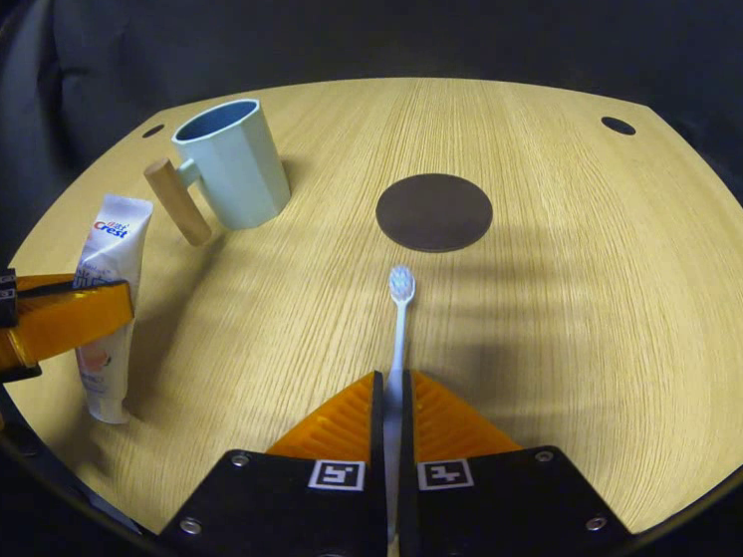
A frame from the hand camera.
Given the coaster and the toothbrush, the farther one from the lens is the coaster.
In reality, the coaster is 3.7 inches wide.
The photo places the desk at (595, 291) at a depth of 7.1 inches.
